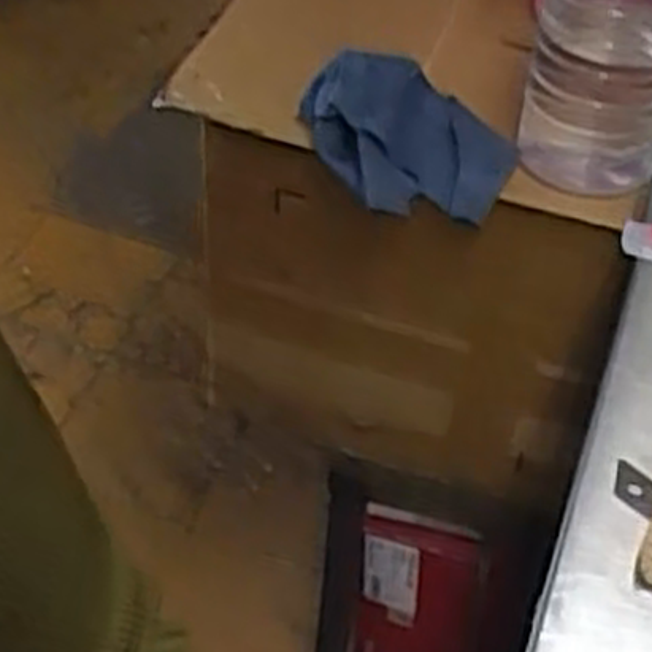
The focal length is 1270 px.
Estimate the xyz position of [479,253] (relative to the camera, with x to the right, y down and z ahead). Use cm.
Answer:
(10.2, -4.9, 83.6)

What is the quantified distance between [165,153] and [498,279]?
1111mm

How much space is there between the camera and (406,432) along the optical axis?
3.214ft

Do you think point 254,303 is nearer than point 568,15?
No

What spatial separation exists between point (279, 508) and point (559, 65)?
0.852 meters

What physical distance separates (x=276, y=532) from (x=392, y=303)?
66.7 centimetres

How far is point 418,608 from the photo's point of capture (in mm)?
1175

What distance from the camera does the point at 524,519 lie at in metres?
1.008

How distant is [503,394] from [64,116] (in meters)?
1.325

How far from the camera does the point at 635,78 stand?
2.514ft

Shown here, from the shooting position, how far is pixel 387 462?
1012 mm

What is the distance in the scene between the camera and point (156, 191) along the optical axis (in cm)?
188.3

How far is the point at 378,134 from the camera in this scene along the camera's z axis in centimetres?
77.5

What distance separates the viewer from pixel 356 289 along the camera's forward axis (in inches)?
35.40

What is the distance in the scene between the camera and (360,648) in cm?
124.7

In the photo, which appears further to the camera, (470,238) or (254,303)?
(254,303)

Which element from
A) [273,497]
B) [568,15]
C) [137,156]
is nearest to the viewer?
[568,15]

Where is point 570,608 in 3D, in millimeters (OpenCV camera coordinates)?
(94, 109, 485)

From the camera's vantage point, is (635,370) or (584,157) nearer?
(635,370)

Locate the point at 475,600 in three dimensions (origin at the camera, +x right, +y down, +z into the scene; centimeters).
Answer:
(13.3, 24.3, 112.2)

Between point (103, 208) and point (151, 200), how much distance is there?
10.6 cm

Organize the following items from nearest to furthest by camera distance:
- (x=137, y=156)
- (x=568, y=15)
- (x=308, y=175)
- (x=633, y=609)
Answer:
(x=633, y=609), (x=568, y=15), (x=308, y=175), (x=137, y=156)

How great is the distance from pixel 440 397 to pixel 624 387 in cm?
37.8
